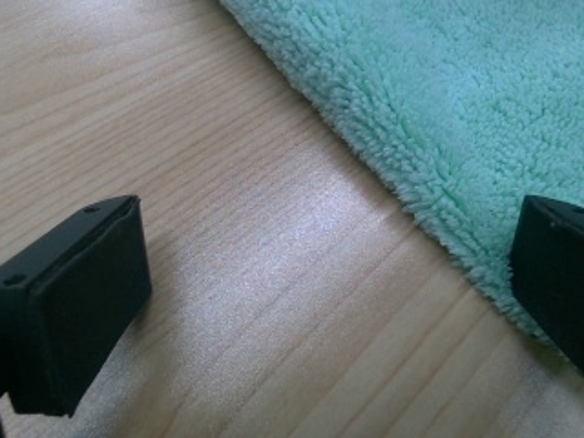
Query: Can you tell if pixel column 455, row 199 is more than 200 mm away from the camera?
A. No
B. Yes
Result: A
Query: Which would the camera see as farther away: pixel column 53, row 256 or pixel column 291, row 48?
A. pixel column 53, row 256
B. pixel column 291, row 48
Result: B
Query: what is distance of pixel column 150, row 132 to the camera
A. 115 mm
B. 52 mm
C. 78 mm
D. 172 mm
Result: A
Query: What's the distance to pixel column 291, row 316 from the camera position?
A. 37 mm
B. 152 mm
C. 59 mm
D. 95 mm
Result: D
Query: What depth would a depth sensor at the camera report for pixel column 108, row 61?
A. 126 mm
B. 257 mm
C. 30 mm
D. 62 mm
Result: A
Query: Estimate depth: pixel column 11, row 146.
A. 383 mm
B. 62 mm
C. 209 mm
D. 114 mm
Result: D
